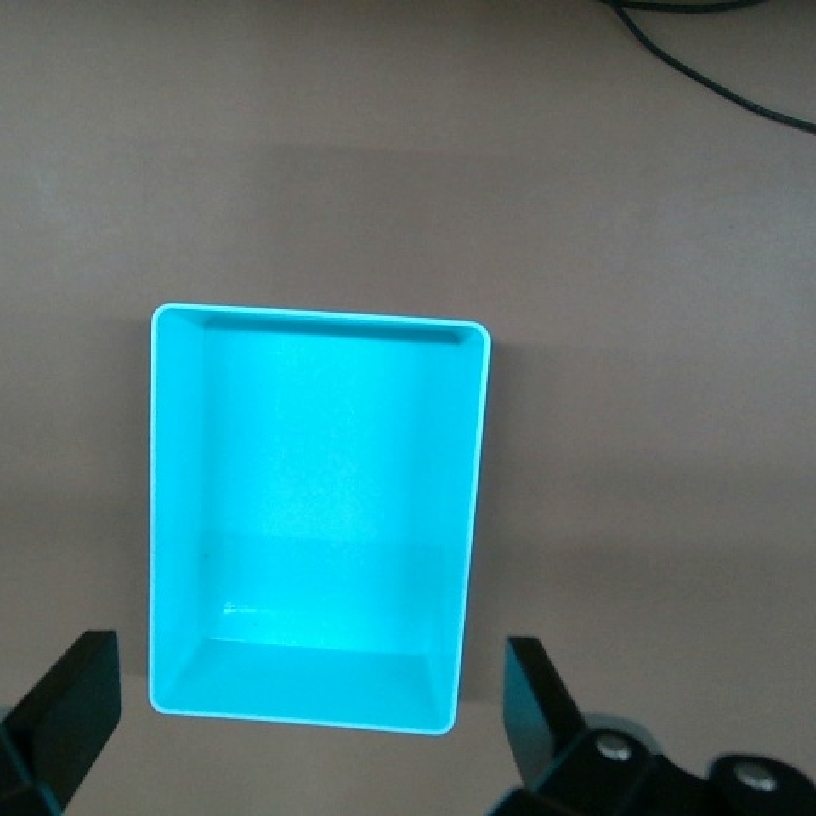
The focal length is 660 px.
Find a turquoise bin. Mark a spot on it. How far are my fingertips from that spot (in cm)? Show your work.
Where the fingertips would meet: at (317, 650), depth ≈ 16.4 cm
Turquoise bin: at (169, 510), depth ≈ 51.2 cm
Forward = object depth - fingertip depth = 51.2 - 16.4 = 34.8 cm
Right of the fingertips ≈ -13.9 cm
Down from the fingertips ≈ 1.8 cm
Total distance = √(forward² + right² + down²) = √(34.8² + (-13.9)² + 1.8²) = 37.5 cm
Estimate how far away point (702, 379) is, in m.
0.556
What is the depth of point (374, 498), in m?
0.578
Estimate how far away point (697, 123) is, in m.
0.526
